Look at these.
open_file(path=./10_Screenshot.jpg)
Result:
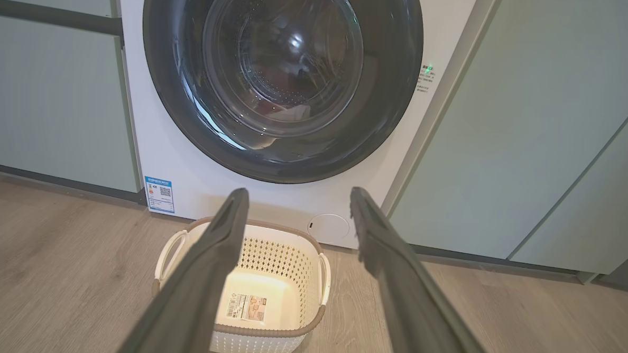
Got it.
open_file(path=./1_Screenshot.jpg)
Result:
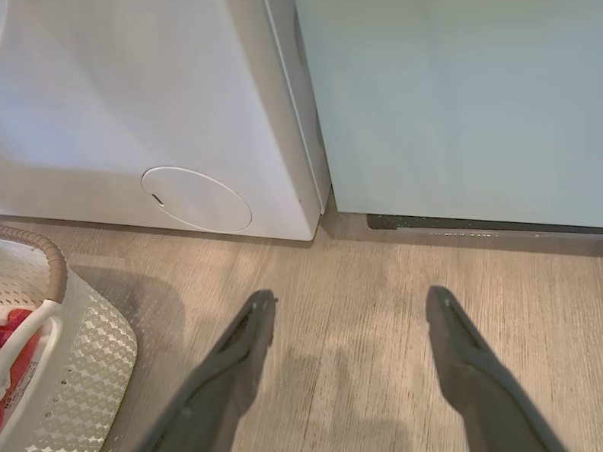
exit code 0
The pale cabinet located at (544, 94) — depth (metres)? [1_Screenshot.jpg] 0.208
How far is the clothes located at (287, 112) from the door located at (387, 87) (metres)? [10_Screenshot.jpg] 0.206
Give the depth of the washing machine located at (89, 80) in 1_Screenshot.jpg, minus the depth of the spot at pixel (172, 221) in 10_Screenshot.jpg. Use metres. -0.464
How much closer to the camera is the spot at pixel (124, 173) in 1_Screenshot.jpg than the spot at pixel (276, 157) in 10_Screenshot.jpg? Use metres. 0.178
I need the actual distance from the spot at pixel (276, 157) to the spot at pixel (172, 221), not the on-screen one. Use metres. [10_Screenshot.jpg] 0.414
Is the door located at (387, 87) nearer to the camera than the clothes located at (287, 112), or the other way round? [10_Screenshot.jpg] door
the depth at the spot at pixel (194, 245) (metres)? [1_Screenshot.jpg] 0.485
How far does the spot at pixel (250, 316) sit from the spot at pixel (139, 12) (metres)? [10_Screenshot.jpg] 0.631
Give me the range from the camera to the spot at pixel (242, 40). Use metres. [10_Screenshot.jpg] 0.482
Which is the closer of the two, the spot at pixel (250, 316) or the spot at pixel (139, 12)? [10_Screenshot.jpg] spot at pixel (139, 12)
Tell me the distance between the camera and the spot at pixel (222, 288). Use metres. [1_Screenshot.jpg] 0.441
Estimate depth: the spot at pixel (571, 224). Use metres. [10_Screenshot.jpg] 0.721
